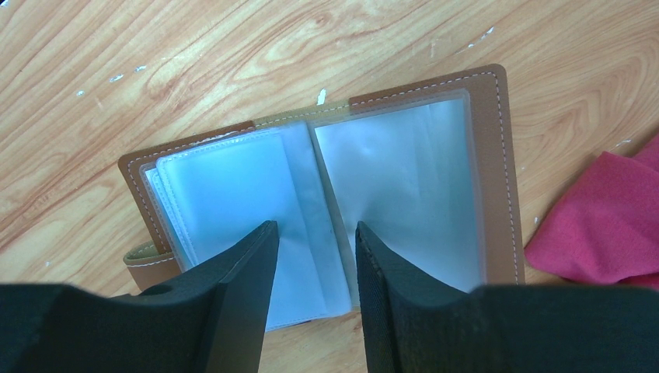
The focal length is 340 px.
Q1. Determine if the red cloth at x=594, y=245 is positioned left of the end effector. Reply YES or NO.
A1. NO.

